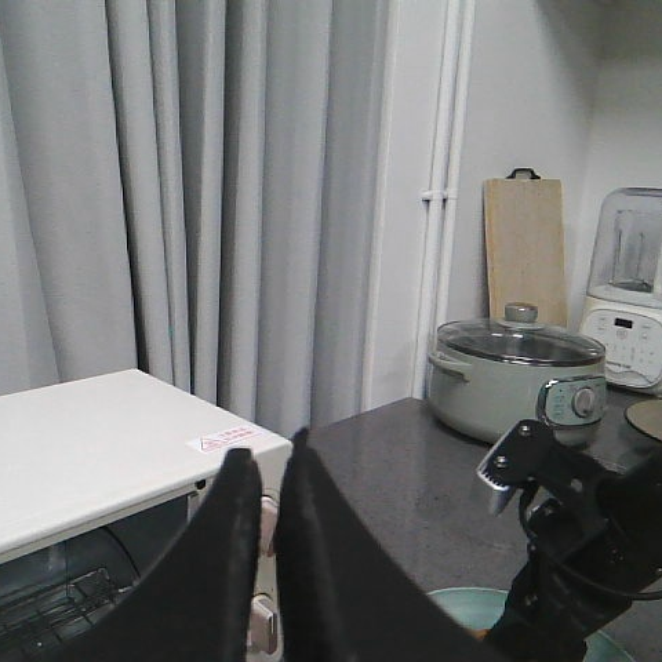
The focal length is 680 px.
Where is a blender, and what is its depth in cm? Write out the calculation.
Position in the image: (648, 291)
Opposite edges: (646, 188), (646, 392)
Size in pixels = 392 - 188 = 204 px
Physical size ≈ 36.8 cm
Depth = focal length × physical size / size in pixels = 680 × 36.8 / 204 = 122.7 cm
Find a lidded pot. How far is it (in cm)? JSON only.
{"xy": [515, 374], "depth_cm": 90.6}
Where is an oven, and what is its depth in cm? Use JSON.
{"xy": [11, 470], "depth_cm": 40.8}
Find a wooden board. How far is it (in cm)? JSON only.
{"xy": [526, 247], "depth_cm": 128.8}
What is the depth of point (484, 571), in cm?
66.4
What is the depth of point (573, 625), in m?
0.389
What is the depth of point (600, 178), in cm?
141.9
